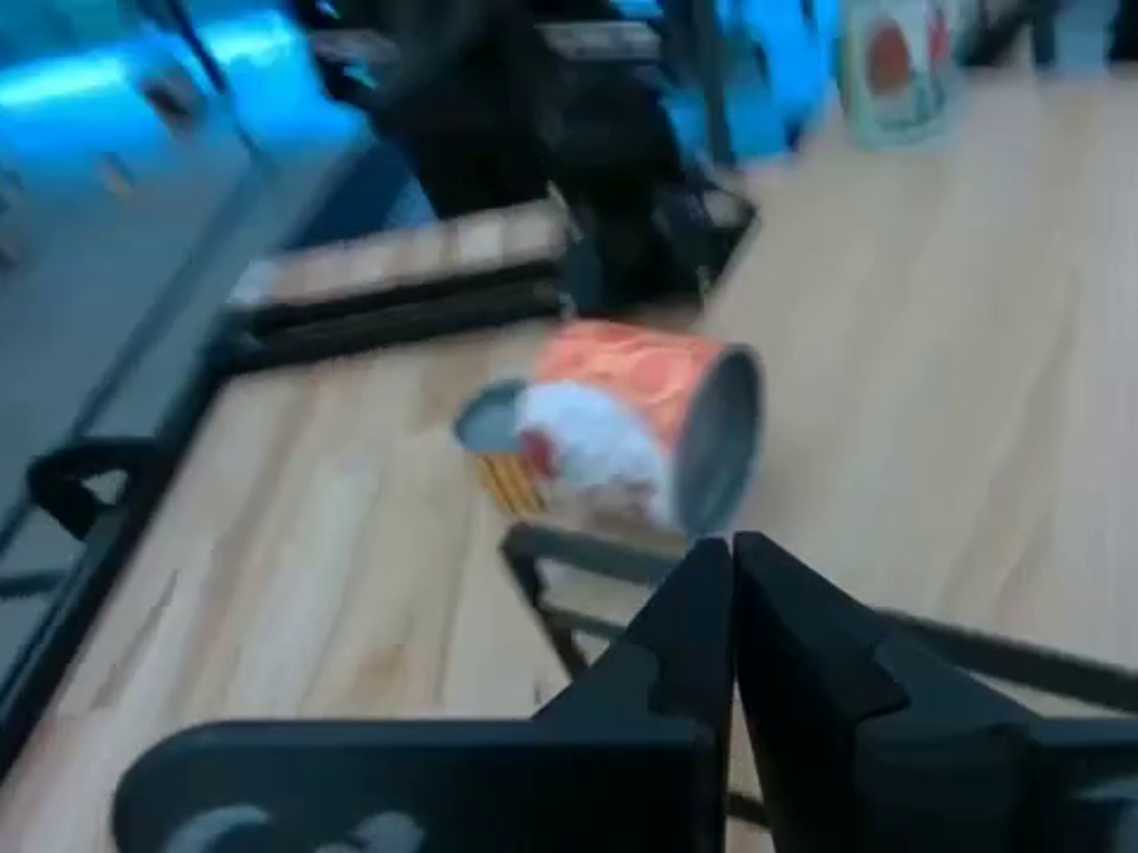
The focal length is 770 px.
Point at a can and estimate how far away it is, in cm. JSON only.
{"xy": [487, 434], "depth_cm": 44.5}
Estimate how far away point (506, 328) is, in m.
0.610
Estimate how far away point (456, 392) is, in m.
0.567
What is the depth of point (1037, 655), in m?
0.174
